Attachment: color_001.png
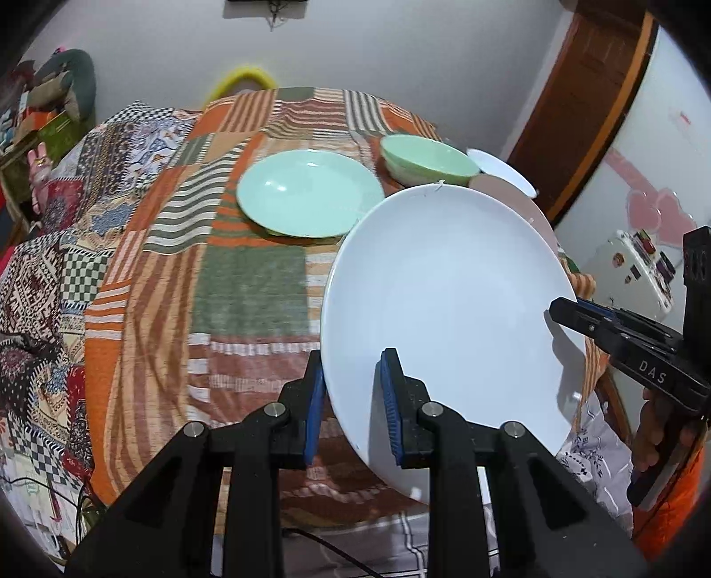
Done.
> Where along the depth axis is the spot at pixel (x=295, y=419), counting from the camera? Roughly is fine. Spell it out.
Seven centimetres
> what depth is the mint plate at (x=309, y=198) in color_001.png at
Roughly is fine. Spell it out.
Thirty-two centimetres
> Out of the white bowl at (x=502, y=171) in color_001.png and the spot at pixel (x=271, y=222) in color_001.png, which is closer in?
The spot at pixel (x=271, y=222) in color_001.png
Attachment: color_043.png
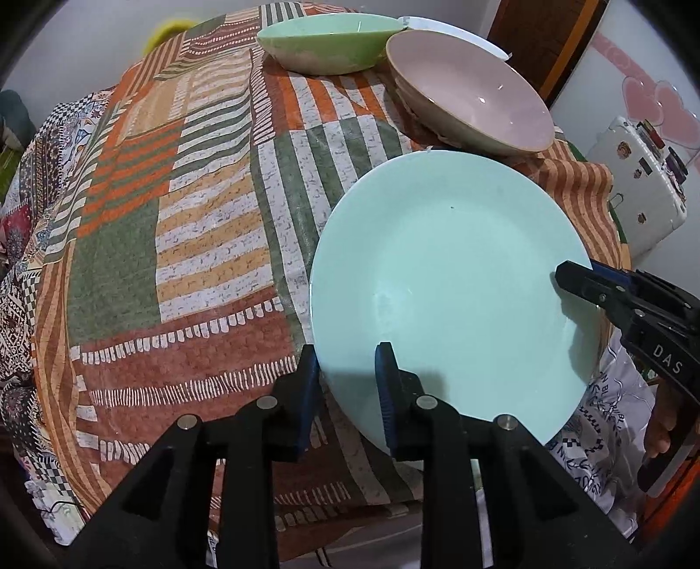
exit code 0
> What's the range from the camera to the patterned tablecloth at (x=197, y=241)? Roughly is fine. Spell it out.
Fifteen centimetres
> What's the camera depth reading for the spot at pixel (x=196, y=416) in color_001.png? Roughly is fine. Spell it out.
Fifteen centimetres
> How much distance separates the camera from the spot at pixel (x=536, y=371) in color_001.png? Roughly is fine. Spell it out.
Fifteen centimetres
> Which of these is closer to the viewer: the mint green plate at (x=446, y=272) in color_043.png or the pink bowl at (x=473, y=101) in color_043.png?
The mint green plate
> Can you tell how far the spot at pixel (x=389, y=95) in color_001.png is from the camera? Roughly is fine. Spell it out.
One hundred thirty-seven centimetres
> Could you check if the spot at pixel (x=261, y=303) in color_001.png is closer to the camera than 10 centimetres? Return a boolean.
False
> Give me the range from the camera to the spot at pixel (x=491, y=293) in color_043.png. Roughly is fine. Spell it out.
Fourteen centimetres
